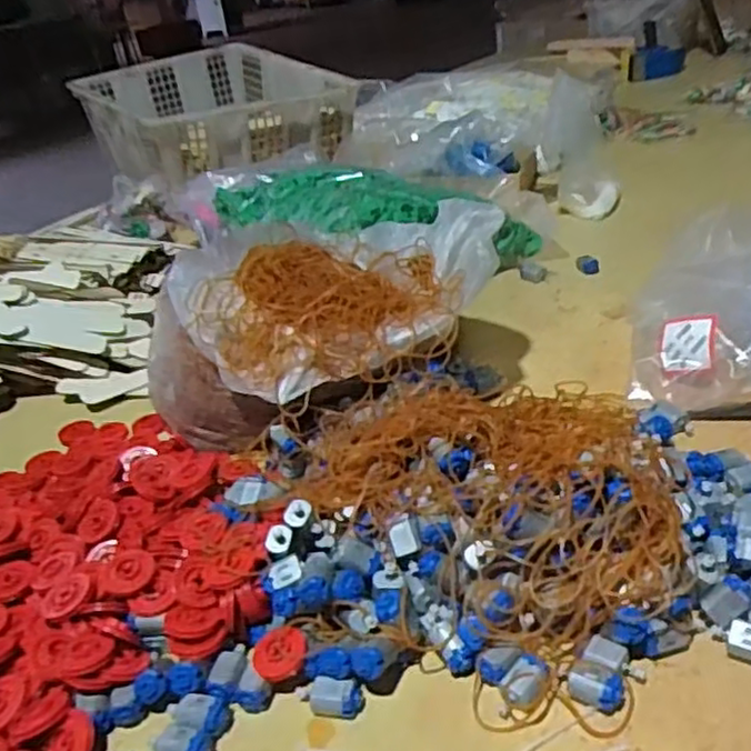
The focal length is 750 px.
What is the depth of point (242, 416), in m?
0.574
